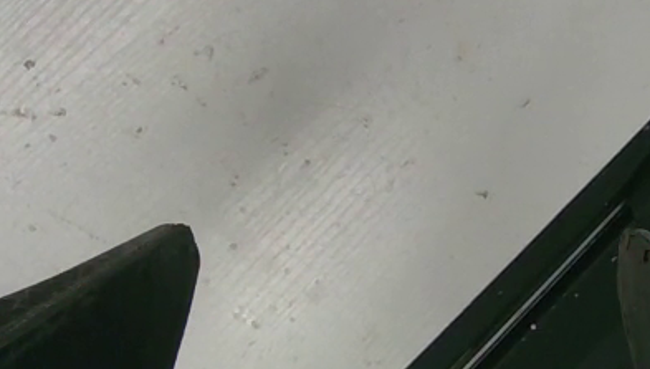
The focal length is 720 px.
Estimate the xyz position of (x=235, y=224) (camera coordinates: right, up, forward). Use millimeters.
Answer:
(-39, -18, 339)

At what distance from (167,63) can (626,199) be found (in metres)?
0.24

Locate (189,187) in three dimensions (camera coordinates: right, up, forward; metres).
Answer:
(-0.059, -0.001, 0.333)

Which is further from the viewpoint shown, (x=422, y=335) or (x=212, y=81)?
(x=422, y=335)

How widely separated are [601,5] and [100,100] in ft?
0.80

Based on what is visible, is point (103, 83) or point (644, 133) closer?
point (103, 83)

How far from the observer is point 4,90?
0.31 m

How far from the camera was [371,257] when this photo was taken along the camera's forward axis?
352mm

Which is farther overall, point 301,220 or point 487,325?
point 487,325

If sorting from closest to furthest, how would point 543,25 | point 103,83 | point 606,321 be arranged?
point 103,83 < point 543,25 < point 606,321

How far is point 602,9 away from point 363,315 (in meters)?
0.20

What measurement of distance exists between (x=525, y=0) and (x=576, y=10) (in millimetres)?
29

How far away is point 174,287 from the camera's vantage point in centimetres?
14.4

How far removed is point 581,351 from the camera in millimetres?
377

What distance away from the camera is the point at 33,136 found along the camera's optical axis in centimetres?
31.9

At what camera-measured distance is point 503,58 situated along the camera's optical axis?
344 millimetres

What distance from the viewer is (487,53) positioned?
13.47 inches

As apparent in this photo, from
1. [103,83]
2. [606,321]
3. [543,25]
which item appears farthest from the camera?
[606,321]

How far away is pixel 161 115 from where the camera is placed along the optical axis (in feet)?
1.07

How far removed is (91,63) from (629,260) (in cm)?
24.9

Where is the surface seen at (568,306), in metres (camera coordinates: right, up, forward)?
(0.131, -0.066, 0.373)

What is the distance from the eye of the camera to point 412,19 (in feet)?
1.10

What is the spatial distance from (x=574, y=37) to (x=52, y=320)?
310 mm
